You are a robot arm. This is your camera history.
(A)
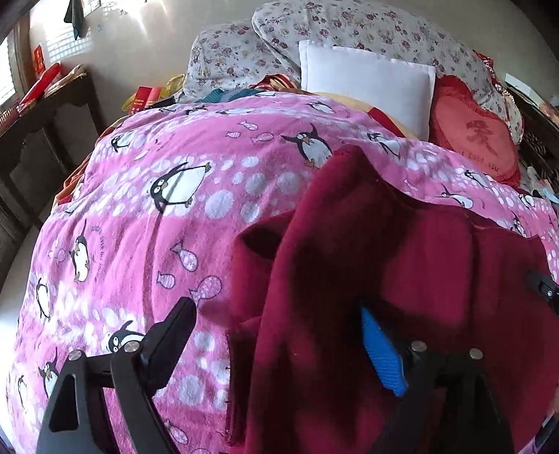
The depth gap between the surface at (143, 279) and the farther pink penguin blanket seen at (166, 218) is 22 millimetres.
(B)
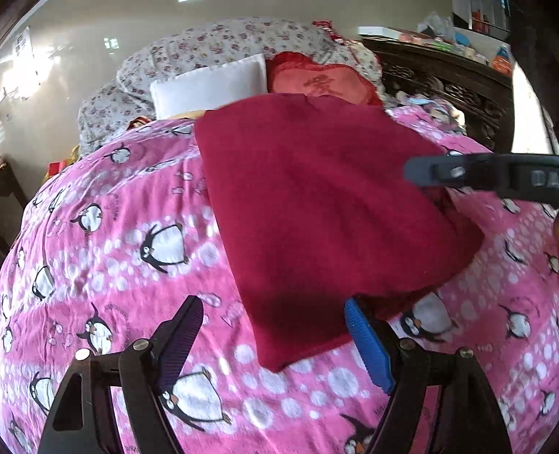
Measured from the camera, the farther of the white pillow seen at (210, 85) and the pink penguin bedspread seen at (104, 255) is the white pillow.
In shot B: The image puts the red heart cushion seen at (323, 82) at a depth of 652 millimetres.
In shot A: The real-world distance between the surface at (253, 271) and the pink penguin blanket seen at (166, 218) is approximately 84 millimetres.
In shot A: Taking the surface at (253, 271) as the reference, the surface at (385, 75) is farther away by 335 millimetres.
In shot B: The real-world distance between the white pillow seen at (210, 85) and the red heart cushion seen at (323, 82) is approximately 378 millimetres.
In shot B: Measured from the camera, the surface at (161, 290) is 172 millimetres away.
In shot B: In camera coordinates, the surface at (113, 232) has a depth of 186 millimetres.
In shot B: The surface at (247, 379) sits 125 millimetres from the camera.
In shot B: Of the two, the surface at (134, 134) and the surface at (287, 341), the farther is the surface at (134, 134).
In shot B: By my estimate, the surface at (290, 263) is 124 millimetres from the camera.
